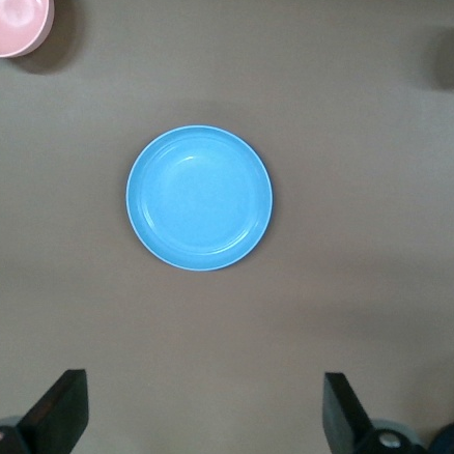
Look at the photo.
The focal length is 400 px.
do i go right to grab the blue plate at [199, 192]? No
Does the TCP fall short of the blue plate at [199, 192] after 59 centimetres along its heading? No
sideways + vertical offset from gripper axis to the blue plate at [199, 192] Left 3.6 centimetres / up 7.4 centimetres
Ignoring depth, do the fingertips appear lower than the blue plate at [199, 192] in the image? Yes
